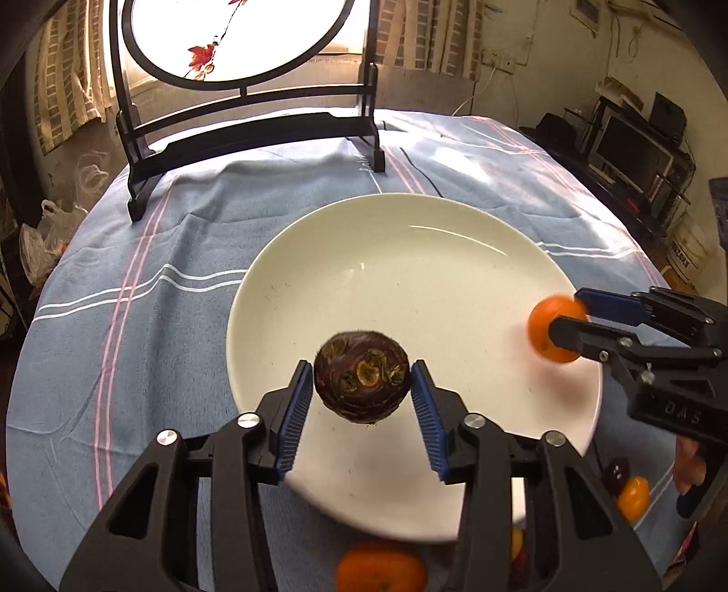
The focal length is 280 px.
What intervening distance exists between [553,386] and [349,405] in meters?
0.154

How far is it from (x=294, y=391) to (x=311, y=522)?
89 millimetres

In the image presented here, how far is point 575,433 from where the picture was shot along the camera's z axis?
120 mm

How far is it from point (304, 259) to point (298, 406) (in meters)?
0.133

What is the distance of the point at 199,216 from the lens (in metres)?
0.251

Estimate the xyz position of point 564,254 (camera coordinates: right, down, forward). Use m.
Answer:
(0.245, -0.053, 0.268)

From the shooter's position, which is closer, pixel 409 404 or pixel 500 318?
pixel 409 404

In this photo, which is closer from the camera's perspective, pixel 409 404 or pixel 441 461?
pixel 441 461

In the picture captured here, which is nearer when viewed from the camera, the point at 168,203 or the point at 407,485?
the point at 407,485

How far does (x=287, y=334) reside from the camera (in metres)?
0.175

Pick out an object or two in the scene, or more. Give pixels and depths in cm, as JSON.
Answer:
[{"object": "round painted screen", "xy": [246, 91], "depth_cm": 26.9}, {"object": "white plate", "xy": [410, 255], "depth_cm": 23.0}, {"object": "dark wrinkled passion fruit", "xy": [362, 376], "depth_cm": 10.3}, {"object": "blue striped cloth", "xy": [150, 283], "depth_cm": 19.8}]

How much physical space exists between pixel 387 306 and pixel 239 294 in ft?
0.331

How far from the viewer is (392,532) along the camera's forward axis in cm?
8.8

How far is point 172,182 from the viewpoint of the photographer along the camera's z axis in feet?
1.027

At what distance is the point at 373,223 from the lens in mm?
232

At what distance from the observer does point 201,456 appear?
61mm

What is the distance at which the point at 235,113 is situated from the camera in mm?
766

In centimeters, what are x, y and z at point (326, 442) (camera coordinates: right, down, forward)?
(-1.8, 7.6, 13.4)
